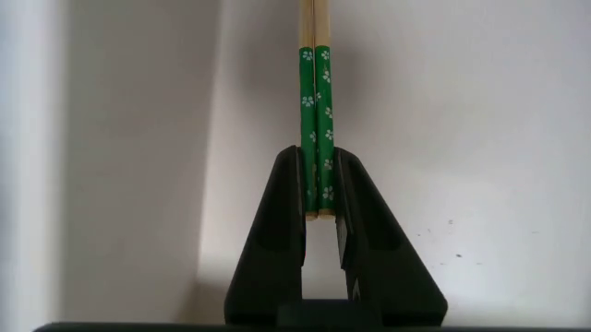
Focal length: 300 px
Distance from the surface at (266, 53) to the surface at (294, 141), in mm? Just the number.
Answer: 66
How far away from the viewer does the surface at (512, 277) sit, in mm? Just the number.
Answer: 210
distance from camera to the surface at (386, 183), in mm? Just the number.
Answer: 214
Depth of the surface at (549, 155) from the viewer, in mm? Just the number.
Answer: 191
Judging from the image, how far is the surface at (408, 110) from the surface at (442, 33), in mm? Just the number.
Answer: 52
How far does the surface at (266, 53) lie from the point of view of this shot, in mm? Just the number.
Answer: 217
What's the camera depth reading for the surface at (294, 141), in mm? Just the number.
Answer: 223
